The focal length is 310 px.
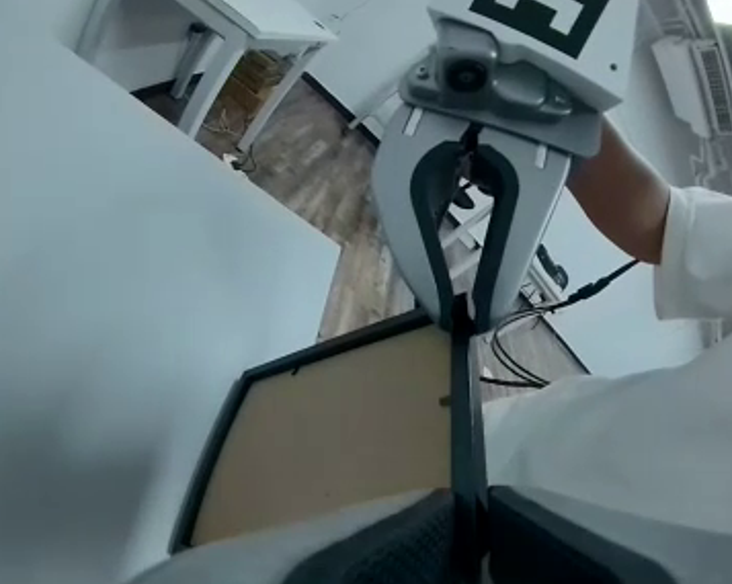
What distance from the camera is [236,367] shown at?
0.276 metres

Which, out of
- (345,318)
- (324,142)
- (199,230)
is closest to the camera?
(199,230)

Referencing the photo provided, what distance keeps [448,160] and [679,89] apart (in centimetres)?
392.8

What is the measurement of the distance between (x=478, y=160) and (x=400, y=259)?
0.075 metres

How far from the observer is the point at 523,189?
141 mm

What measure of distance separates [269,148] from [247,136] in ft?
1.007

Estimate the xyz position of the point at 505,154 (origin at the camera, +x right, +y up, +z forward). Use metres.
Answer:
(0.067, 0.074, 0.145)

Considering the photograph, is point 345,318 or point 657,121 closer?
point 345,318

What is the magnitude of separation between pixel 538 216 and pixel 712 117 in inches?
159.31

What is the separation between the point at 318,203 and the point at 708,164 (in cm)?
436.5

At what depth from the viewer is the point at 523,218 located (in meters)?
0.141

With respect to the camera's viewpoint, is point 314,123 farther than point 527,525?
Yes

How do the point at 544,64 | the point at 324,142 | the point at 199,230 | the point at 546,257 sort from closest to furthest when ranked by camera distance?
1. the point at 544,64
2. the point at 199,230
3. the point at 546,257
4. the point at 324,142

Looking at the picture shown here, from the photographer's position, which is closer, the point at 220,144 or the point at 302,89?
the point at 220,144

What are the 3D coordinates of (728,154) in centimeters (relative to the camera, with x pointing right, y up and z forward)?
(405.7, 196.9, 197.0)

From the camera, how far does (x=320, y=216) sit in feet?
6.288

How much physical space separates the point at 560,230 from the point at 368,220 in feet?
7.673

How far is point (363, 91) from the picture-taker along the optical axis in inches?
119.55

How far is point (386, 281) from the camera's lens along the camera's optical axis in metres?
1.981

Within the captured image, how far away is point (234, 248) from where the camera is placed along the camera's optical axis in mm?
343

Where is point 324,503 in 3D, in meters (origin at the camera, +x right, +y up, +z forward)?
(-0.025, -0.098, 0.131)

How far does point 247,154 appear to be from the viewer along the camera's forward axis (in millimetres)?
1720

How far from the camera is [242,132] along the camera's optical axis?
177.9 cm
